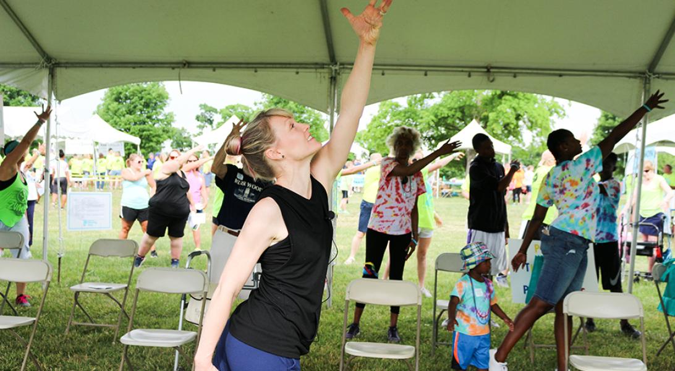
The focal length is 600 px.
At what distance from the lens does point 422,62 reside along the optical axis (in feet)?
19.5

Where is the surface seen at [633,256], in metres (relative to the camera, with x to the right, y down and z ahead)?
(2.96, 0.71, 6.02)

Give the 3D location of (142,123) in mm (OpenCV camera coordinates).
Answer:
(-16332, -5151, 50469)

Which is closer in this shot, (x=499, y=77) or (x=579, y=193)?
(x=579, y=193)

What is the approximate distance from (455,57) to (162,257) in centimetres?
594

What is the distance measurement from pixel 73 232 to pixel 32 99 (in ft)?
109

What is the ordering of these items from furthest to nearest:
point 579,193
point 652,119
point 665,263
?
point 652,119 > point 665,263 > point 579,193

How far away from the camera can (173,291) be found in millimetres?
4242

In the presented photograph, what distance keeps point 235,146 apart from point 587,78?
16.1 ft

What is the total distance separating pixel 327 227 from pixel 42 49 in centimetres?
528

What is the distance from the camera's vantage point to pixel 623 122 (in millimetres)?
4070

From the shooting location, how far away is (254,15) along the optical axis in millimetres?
5398

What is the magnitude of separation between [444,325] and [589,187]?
230 cm

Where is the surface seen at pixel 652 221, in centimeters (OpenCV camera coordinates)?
(483, 55, 925)

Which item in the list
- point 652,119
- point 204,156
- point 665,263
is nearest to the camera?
point 665,263

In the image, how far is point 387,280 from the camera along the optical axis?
4297 mm

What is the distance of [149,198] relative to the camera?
26.6ft

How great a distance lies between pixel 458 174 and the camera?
40.5 metres

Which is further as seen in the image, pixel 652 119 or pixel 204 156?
pixel 204 156

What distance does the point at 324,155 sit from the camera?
2.13m

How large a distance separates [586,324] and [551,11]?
123 inches

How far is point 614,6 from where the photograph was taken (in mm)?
5035
